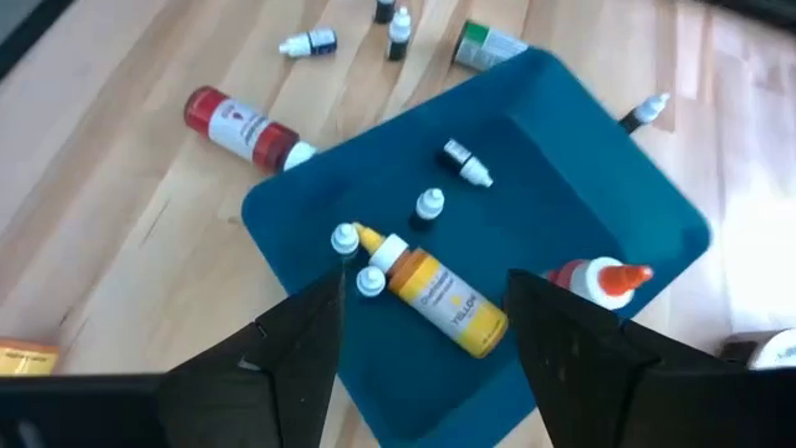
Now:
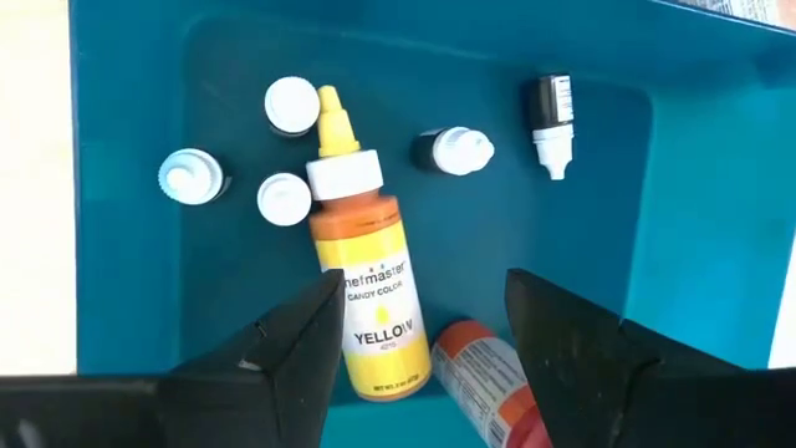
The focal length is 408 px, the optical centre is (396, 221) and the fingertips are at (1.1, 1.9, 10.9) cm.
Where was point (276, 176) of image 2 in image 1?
[360, 272]
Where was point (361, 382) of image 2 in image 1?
[471, 347]
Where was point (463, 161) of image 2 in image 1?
[433, 207]
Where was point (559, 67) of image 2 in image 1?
[444, 139]
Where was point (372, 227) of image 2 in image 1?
[417, 264]
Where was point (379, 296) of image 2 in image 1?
[446, 293]
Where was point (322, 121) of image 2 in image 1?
[361, 238]
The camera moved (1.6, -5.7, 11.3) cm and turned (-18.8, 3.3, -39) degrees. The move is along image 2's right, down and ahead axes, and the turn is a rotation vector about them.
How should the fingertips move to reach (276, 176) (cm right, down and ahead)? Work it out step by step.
In image 1: (360, 272)
Lens distortion: small
Without the rotation = (360, 272) rotated by (18.8, -3.3, 39) degrees = (357, 103)
Disparity in x = 357 - 276 = 81 px
Pixels from centre = 357 - 396 = -39 px
Depth = (focal length · move right - pixels from centre · move ahead) / disparity = (408 · 1.6 - (-39) · 11.3) / 81 = (652.8 - (-440.7)) / 81 = 1093.5 / 81 = 13.5 cm
Right of the camera = (x - centre x) · depth / focal length = (276 - 396) · 13.5 / 408 = -4.0 cm
Down from the camera = (y - centre y) · depth / focal length = (176 - 221) · 13.5 / 408 = -1.5 cm
Offset = (right, down, depth) - fingertips = (-4.0, -1.5, 13.5) - (1.1, 1.9, 10.9) = (-5.1, -3.4, 2.6) cm
Would the fingertips close on that exact spot? no
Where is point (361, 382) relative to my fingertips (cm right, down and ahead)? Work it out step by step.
In image 1: (471, 347)
Lens distortion: small
Without the rotation = (471, 347) rotated by (18.8, -3.3, 39) degrees = (397, 229)
Disparity in y = 229 - 382 = -153 px
Pixels from centre = 229 - 221 = 8 px
Depth = (focal length · move down - pixels from centre · move ahead) / disparity = (408 · (-5.7) - 8 · 11.3) / (-153) = (-2325.6 - 90.4) / (-153) = -2416 / (-153) = 15.8 cm
Right of the camera = (x - centre x) · depth / focal length = (361 - 396) · 15.8 / 408 = -1.4 cm
Down from the camera = (y - centre y) · depth / focal length = (382 - 221) · 15.8 / 408 = 6.2 cm
Offset = (right, down, depth) - fingertips = (-1.4, 6.2, 15.8) - (1.1, 1.9, 10.9) = (-2.5, 4.3, 4.9) cm
Would the fingertips close on that exact spot? no
